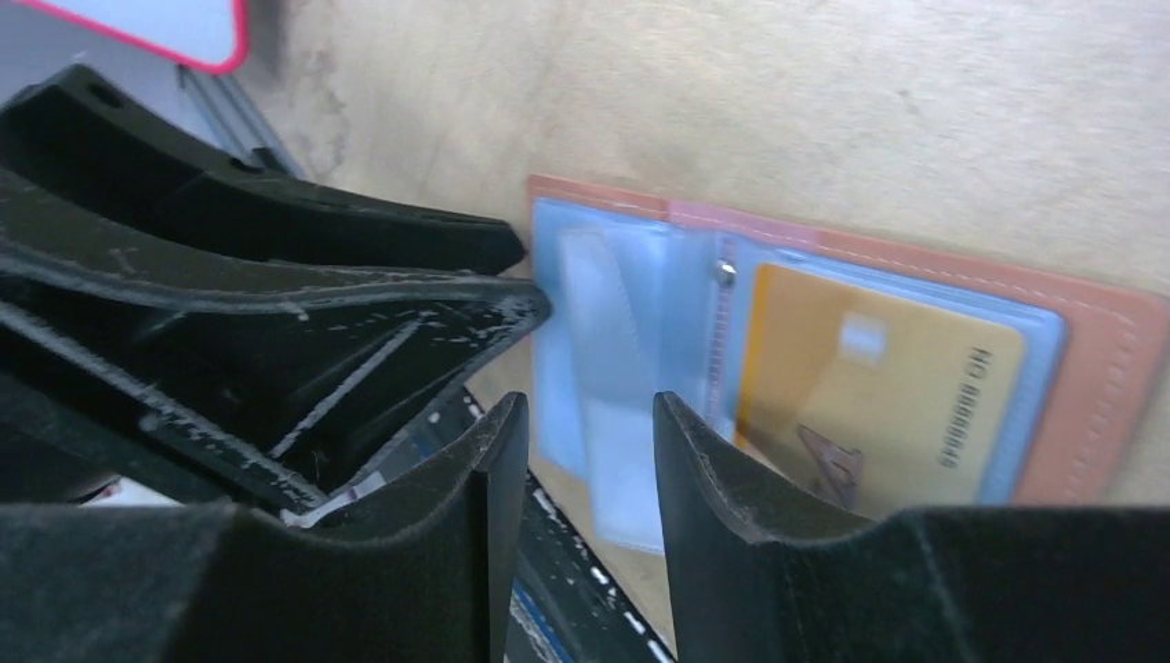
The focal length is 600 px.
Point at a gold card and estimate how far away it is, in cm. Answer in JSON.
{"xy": [879, 373], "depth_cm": 12.4}
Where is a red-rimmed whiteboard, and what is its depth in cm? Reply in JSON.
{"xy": [192, 31], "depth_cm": 31.8}
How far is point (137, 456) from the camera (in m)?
0.132
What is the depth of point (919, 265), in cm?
11.6
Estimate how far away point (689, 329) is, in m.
0.158
